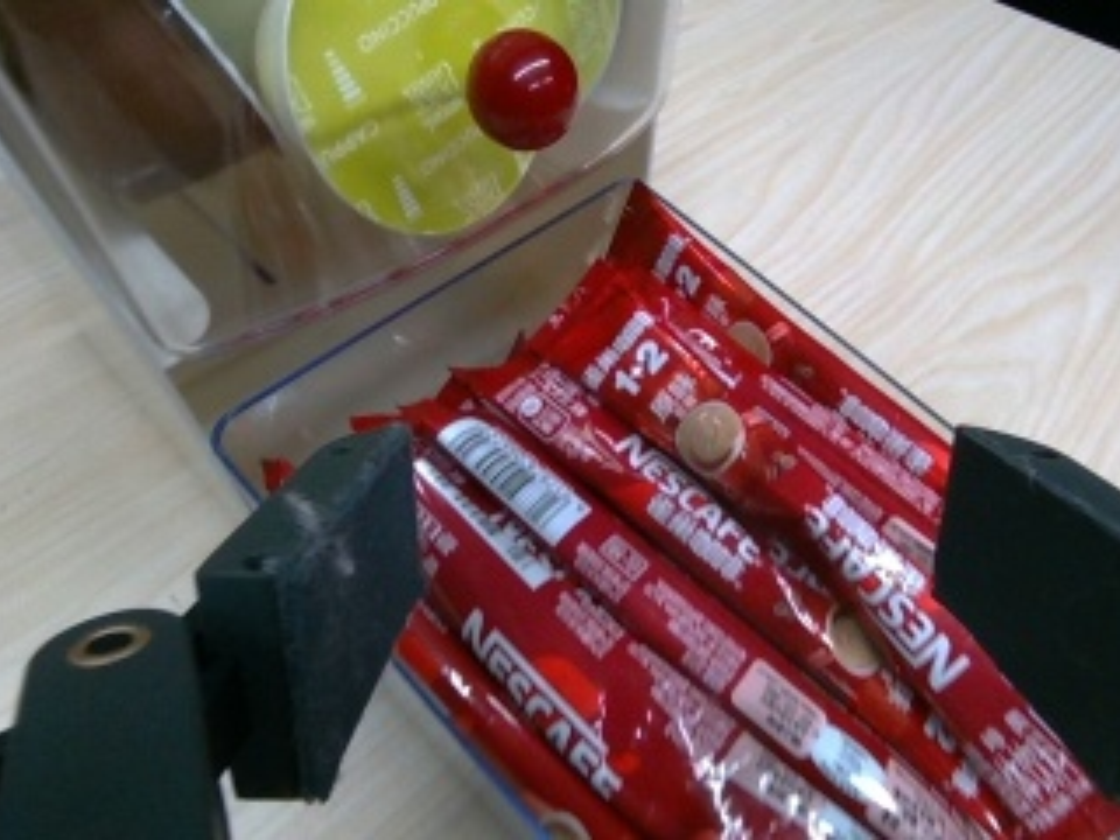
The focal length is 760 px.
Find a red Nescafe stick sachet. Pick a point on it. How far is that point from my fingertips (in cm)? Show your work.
Where the fingertips would meet: at (677, 470), depth ≈ 11.4 cm
Red Nescafe stick sachet: at (666, 757), depth ≈ 12.5 cm
Forward = object depth − fingertip depth = 12.5 − 11.4 = 1.1 cm
Right of the fingertips ≈ -0.1 cm
Down from the fingertips ≈ 4.8 cm
Straight-line distance = √(forward² + right² + down²) = √(1.1² + (-0.1)² + 4.8²) = 4.9 cm
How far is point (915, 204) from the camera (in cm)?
33.3
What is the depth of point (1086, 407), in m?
0.269
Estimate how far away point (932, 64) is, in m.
0.408
